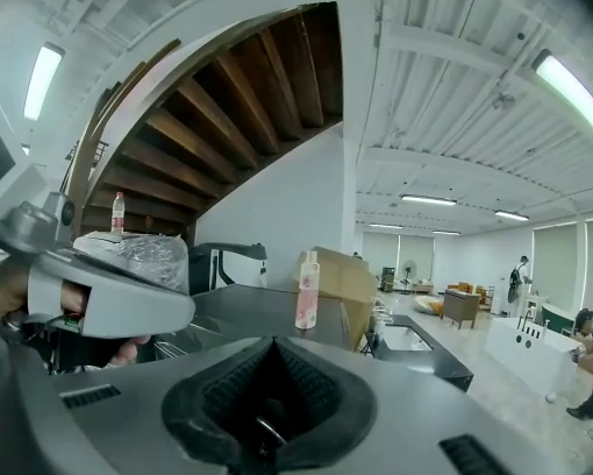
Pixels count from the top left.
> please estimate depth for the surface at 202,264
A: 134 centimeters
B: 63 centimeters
A
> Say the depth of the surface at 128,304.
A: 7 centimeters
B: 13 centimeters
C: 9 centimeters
A
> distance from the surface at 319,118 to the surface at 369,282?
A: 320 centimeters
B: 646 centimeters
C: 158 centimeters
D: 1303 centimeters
C
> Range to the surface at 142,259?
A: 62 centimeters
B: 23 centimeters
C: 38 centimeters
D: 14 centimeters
A
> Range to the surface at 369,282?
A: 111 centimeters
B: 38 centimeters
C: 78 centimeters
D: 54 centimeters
A
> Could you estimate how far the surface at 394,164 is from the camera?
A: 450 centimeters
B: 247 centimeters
B
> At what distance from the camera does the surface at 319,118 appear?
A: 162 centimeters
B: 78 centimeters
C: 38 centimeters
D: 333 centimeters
A
